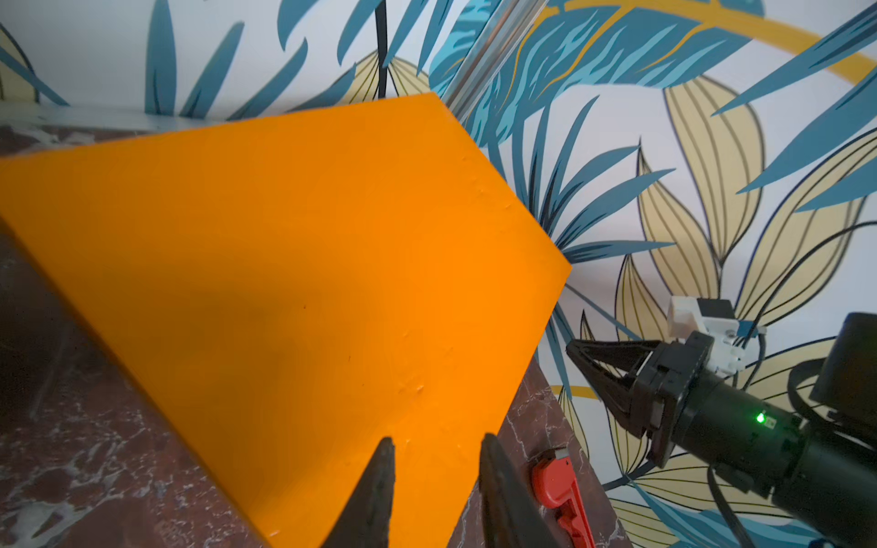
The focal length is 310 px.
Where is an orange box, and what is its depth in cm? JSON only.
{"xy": [309, 269], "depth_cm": 18.0}
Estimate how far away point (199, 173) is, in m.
0.167
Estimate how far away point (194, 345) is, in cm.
13.6
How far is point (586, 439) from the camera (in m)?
0.455
